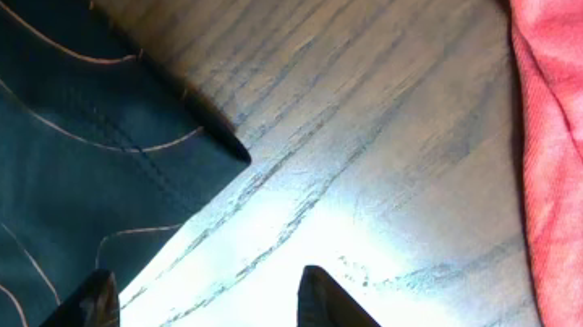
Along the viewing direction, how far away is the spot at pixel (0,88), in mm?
Roughly 122 millimetres
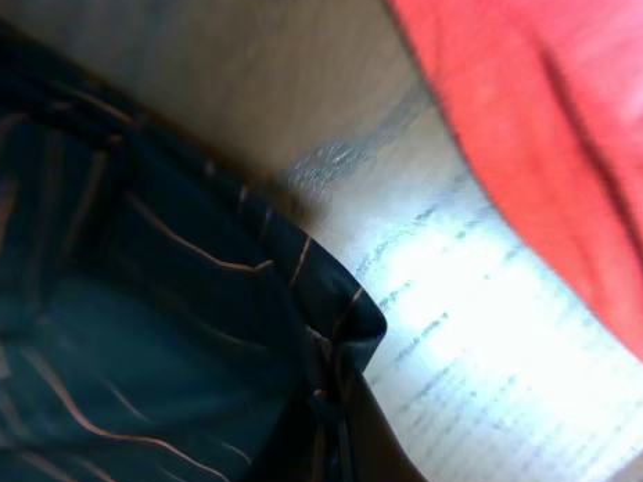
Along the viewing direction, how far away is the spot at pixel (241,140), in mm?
Roughly 109 millimetres
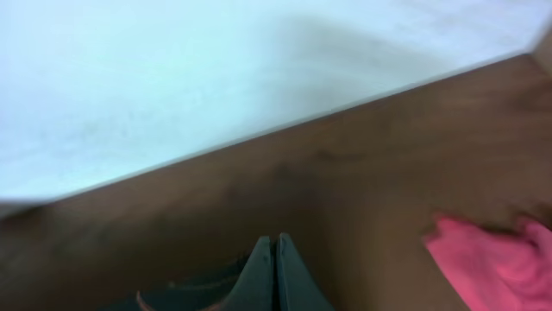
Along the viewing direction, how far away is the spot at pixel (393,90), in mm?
Roughly 490 millimetres
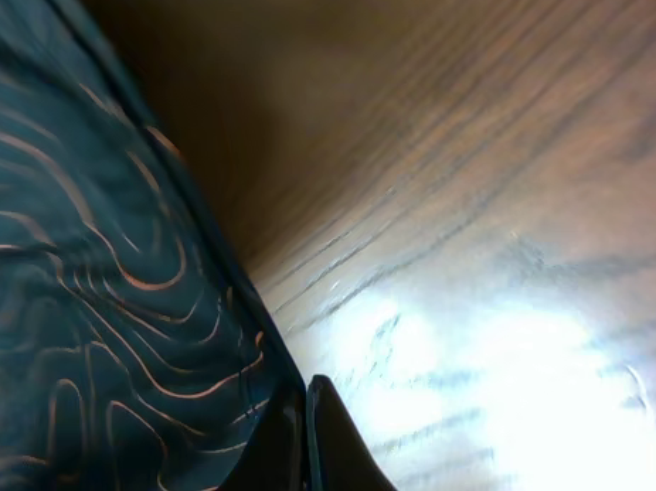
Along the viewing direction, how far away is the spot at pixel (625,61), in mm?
Roughly 154 millimetres
